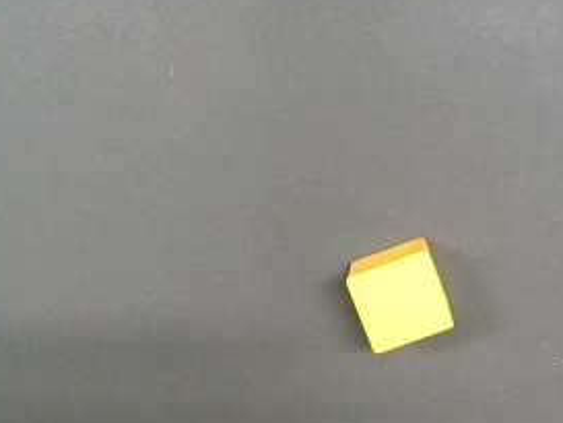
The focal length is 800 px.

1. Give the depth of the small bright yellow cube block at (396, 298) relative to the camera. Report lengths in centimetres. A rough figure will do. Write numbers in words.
Forty-six centimetres.
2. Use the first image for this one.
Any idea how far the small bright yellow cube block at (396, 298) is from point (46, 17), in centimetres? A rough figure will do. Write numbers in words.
Twenty-seven centimetres.
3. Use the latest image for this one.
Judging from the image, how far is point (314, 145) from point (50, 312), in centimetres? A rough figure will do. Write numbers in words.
Twenty-one centimetres.
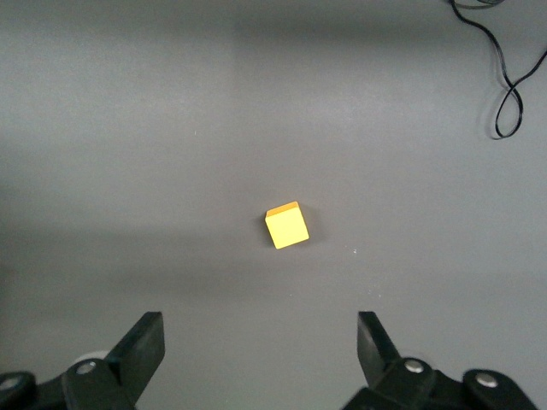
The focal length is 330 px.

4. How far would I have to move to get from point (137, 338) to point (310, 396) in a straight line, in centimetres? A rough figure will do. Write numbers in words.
Fifty-five centimetres.
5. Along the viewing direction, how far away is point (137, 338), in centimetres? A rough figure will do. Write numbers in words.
Thirteen centimetres.
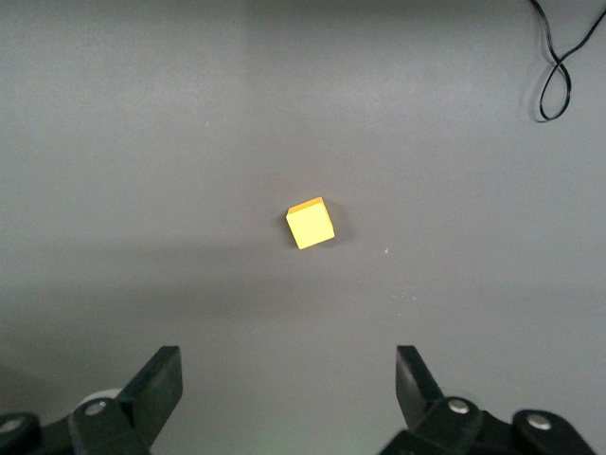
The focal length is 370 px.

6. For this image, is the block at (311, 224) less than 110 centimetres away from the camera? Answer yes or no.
Yes.
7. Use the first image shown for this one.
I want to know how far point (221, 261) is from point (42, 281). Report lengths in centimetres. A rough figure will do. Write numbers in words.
Twelve centimetres.
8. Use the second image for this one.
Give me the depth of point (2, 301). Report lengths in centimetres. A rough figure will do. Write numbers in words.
Fifty-six centimetres.
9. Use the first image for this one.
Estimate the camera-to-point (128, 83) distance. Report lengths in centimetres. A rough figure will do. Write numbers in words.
Fifty-two centimetres.
